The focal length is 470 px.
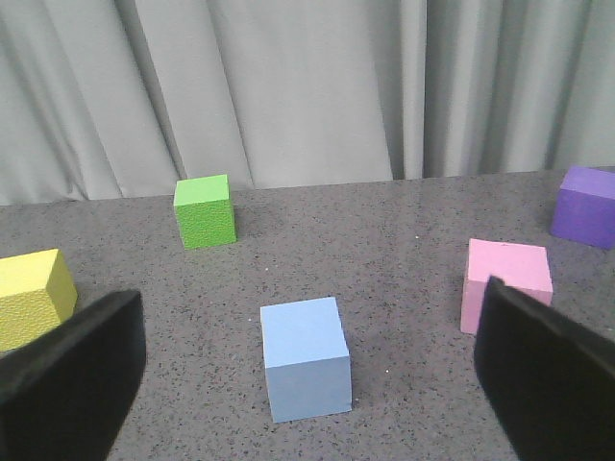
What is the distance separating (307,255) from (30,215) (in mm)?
395

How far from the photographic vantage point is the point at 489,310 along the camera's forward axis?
0.312ft

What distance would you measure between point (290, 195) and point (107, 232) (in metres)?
0.236

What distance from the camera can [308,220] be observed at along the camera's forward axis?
58.1 centimetres

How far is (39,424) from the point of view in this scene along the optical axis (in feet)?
0.206

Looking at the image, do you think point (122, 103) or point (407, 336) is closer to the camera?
point (407, 336)

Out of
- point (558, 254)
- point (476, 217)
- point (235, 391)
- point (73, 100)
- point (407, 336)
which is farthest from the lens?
point (73, 100)

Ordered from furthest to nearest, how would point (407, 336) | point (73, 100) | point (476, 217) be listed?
point (73, 100) → point (476, 217) → point (407, 336)

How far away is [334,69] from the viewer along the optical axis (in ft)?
1.897

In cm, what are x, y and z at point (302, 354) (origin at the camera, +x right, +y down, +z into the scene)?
(-0.4, 10.0, 32.5)

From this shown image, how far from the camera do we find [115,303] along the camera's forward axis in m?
0.085

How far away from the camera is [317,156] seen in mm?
643

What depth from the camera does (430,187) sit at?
0.629 metres

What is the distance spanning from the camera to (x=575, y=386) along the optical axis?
7.3 cm

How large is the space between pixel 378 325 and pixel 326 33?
0.340 meters

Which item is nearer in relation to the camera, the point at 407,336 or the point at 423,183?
the point at 407,336

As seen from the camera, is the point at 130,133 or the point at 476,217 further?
the point at 130,133

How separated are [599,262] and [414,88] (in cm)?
28.6

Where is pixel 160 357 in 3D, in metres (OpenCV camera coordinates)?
(-0.128, 0.129, 0.411)

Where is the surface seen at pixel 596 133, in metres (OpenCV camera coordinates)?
(0.393, -0.104, 0.649)

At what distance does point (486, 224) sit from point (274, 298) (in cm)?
26.4

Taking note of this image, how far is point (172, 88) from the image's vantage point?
1.871 ft

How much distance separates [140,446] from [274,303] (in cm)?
16.6
